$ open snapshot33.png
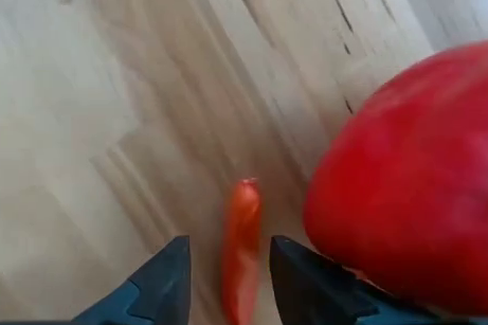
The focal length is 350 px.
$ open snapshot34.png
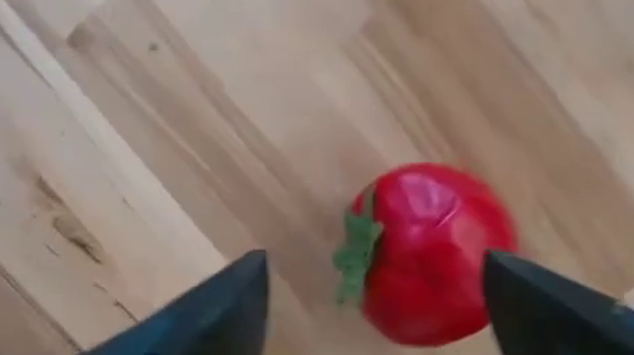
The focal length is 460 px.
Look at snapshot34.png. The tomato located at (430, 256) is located 0.042 meters from the end effector's fingertips.
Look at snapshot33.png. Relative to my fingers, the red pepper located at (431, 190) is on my right.
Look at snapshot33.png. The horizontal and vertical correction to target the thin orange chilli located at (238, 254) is 0.001 meters right and 0.004 meters down.
